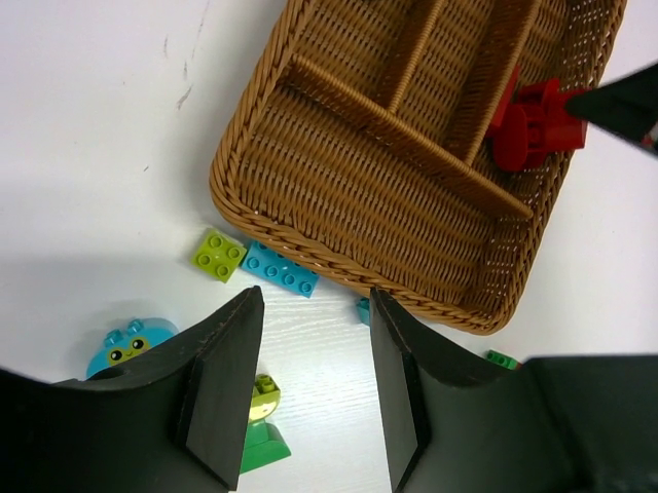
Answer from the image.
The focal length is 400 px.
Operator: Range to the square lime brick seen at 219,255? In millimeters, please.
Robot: roughly 306 millimetres
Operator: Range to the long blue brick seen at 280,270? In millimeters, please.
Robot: roughly 323 millimetres
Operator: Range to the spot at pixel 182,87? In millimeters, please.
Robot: roughly 305 millimetres
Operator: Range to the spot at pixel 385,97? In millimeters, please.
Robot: roughly 327 millimetres
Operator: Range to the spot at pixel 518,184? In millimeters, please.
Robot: roughly 410 millimetres
